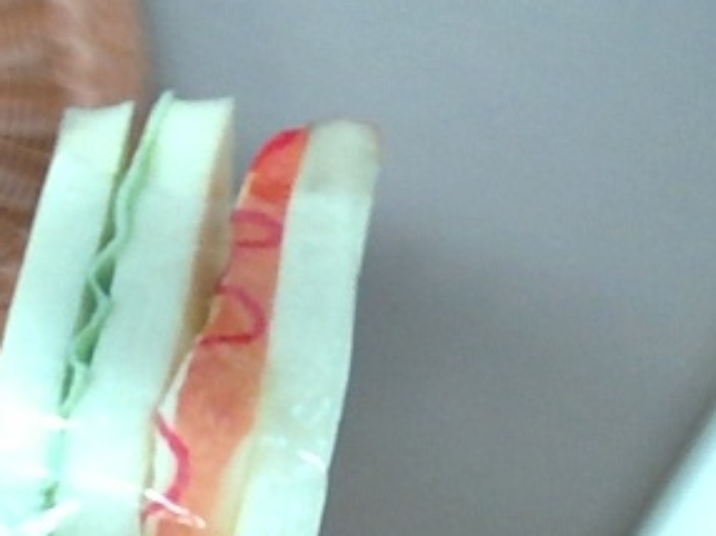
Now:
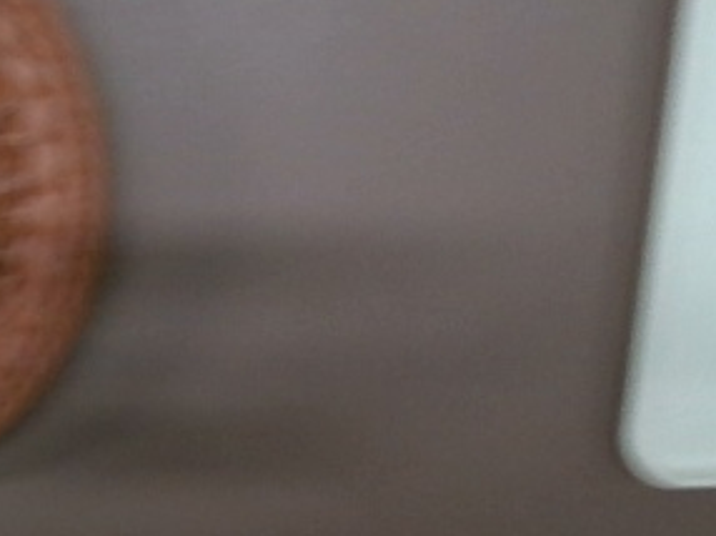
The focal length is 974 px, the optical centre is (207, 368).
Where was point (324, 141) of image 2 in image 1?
[366, 294]
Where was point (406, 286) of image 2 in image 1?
[386, 467]
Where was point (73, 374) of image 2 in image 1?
hidden
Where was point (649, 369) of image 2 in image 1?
out of view
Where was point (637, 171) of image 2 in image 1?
[663, 455]
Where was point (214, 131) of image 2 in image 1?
hidden
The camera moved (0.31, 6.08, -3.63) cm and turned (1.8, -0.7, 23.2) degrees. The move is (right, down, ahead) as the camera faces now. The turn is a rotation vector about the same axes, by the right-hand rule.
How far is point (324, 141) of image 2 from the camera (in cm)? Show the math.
Match in image 1: (366, 294)
Lens distortion: small
Without the rotation = (366, 294) rotated by (-1.8, 0.7, -23.2) degrees = (342, 265)
Disparity in y = 265 - 141 = 124 px
Pixels from centre = 265 - 368 = -103 px
Depth = (focal length * move down - pixels from centre * move ahead) / disparity = (974 * 6.08 - (-103) * (-3.63)) / 124 = (5921.92 - 373.89) / 124 = 5548.03 / 124 = 44.7 cm
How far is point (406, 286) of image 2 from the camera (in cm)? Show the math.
Match in image 1: (386, 467)
Lens distortion: small
Without the rotation = (386, 467) rotated by (-1.8, 0.7, -23.2) degrees = (429, 416)
Disparity in y = 416 - 286 = 130 px
Pixels from centre = 416 - 368 = 48 px
Depth = (focal length * move down - pixels from centre * move ahead) / disparity = (974 * 6.08 - 48 * (-3.63)) / 130 = (5921.92 - (-174.24)) / 130 = 6096.16 / 130 = 46.9 cm
